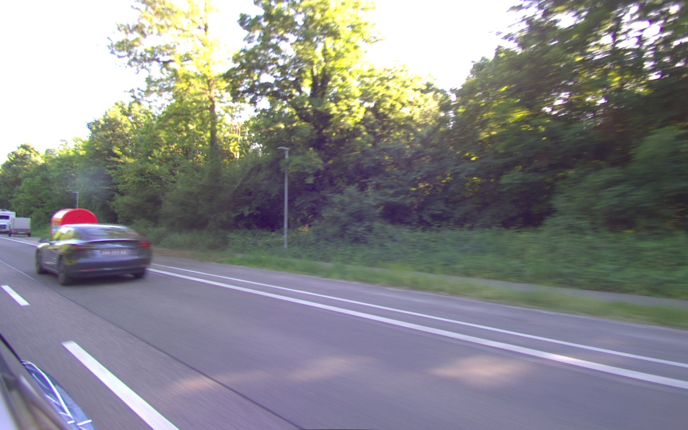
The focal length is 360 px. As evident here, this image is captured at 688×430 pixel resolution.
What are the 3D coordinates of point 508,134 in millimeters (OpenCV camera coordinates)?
(7299, -3323, 15393)

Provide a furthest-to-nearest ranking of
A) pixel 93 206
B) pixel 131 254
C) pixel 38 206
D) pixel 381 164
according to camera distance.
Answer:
pixel 38 206 → pixel 93 206 → pixel 381 164 → pixel 131 254

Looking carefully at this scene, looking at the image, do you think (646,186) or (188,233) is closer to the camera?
(646,186)

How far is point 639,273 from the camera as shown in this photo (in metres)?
8.81

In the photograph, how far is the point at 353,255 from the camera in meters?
14.7

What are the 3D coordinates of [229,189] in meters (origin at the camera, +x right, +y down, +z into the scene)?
(-7.05, -1.51, 23.06)

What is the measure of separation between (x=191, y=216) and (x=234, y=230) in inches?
414

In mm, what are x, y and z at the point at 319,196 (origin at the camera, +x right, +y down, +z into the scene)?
(-1090, -926, 20157)

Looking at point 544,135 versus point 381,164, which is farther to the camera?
point 381,164

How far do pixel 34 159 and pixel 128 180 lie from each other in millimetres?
49248

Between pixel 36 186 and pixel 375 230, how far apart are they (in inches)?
2669

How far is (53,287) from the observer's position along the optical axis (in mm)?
8219

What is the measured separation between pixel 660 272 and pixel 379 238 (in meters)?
8.87

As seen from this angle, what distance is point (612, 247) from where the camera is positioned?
34.2 ft

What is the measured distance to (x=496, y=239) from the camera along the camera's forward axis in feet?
42.6

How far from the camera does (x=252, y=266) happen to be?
13.3 metres

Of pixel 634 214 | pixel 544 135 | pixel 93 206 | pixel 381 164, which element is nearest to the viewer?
pixel 634 214

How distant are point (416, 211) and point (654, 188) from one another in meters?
10.2

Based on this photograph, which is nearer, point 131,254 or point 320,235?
point 131,254

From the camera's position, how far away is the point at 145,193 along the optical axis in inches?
1431

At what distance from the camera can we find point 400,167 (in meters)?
21.6

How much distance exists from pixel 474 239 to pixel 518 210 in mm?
3755

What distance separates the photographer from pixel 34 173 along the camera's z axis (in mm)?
70428
